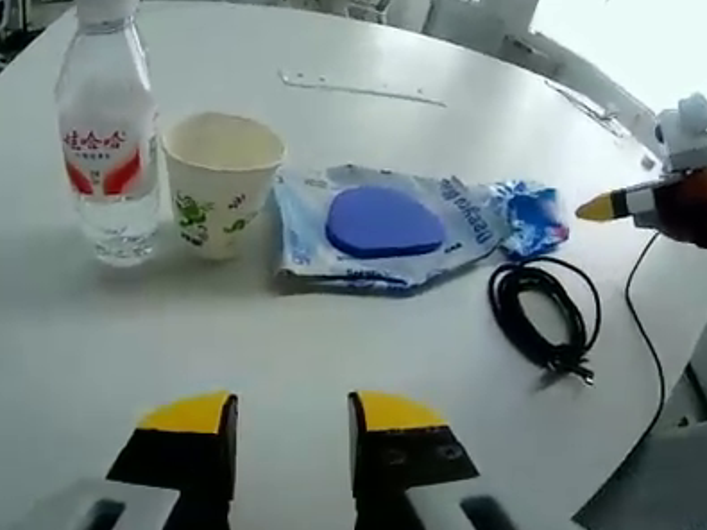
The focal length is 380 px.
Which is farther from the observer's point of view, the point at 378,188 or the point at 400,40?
the point at 400,40

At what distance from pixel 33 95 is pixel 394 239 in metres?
0.462

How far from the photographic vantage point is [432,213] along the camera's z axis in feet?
1.114

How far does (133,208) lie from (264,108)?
0.906 ft

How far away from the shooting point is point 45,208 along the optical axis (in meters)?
0.218

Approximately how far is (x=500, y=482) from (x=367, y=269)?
0.575ft

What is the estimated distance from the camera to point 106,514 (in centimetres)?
4.9

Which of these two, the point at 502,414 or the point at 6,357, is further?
the point at 502,414

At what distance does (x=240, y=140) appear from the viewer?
22.7 centimetres

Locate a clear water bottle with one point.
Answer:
(108, 117)

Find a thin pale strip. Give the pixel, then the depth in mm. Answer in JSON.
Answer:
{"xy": [358, 90], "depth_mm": 530}

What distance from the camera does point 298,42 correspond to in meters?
0.644

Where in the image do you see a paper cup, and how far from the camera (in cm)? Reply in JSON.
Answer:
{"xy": [221, 179], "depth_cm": 18.9}

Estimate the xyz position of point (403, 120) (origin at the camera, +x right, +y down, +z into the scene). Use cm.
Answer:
(7.4, -19.8, 49.8)

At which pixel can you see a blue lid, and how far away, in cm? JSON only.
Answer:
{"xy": [382, 224], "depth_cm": 30.5}

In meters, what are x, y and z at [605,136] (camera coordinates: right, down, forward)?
(0.890, -0.401, 1.034)

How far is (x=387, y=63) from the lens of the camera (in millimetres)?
693

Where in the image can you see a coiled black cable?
(543,314)

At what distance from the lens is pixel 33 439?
125 millimetres

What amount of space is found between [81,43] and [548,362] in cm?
36.1

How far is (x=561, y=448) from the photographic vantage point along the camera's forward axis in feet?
0.732

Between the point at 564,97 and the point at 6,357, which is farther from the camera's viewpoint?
the point at 564,97
